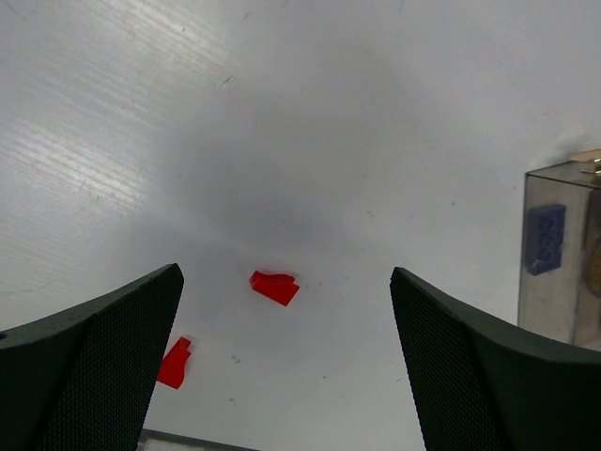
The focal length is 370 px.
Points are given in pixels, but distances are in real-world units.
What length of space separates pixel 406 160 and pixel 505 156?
0.094 metres

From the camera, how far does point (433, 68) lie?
0.264 meters

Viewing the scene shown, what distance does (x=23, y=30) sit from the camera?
197 millimetres

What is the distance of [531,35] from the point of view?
0.277 meters

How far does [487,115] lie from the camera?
0.945 ft

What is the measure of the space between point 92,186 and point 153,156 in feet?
0.138

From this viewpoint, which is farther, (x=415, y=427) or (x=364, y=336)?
(x=415, y=427)

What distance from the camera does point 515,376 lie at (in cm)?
6.3

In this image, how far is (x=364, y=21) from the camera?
0.241 meters

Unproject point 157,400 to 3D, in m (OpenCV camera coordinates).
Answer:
(-0.113, 0.138, 0.291)

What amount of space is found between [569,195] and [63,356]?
339 millimetres

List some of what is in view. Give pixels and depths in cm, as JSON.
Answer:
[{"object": "blue-purple brick", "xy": [545, 238], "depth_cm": 32.8}]

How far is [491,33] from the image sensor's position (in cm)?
26.8

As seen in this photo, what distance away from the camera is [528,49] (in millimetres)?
280

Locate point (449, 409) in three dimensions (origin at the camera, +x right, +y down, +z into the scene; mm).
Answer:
(37, 45, 91)

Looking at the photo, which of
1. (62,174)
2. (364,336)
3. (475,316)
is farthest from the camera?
(364,336)

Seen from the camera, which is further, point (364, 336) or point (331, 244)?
point (364, 336)

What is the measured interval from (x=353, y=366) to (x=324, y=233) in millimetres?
135
